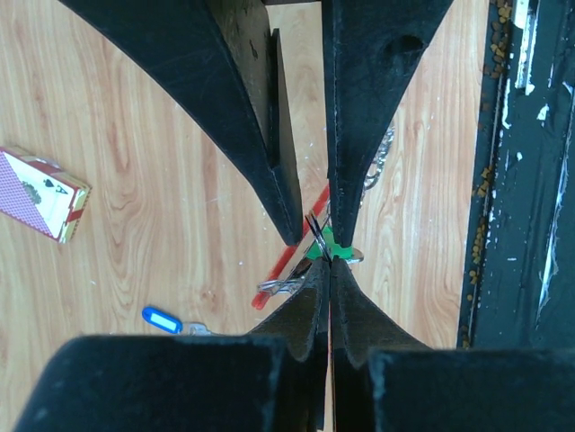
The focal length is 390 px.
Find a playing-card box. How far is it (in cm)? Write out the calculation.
Location: (34, 193)
Edges: (20, 221), (50, 162)
Size in pixels = √((50 - 20)² + (221 - 162)²) = 66 px
Physical size ≈ 7.0 cm
Distance = focal length × physical size / size in pixels = 390 × 7.0 / 66 = 41.4 cm
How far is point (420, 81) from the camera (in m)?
0.37
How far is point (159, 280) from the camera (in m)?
0.43
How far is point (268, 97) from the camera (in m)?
0.10
